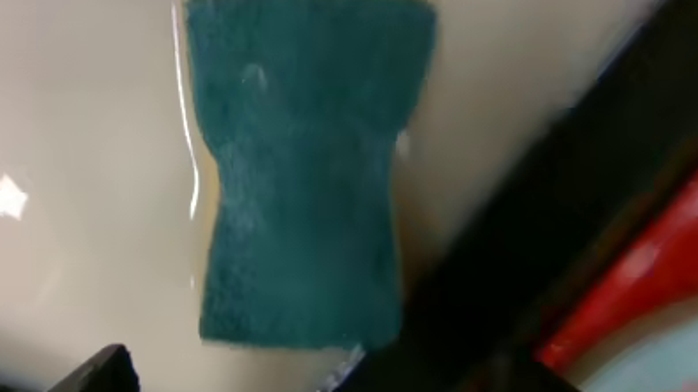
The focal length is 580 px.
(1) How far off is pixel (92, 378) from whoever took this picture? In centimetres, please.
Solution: ~7.9 centimetres
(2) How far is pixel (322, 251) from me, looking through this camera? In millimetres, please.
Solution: ~140 millimetres
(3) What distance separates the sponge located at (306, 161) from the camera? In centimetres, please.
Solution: ~13.1 centimetres
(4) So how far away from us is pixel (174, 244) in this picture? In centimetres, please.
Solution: ~15.5 centimetres
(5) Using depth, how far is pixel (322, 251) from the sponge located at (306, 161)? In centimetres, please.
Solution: ~2.4 centimetres
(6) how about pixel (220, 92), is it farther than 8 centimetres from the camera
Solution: Yes
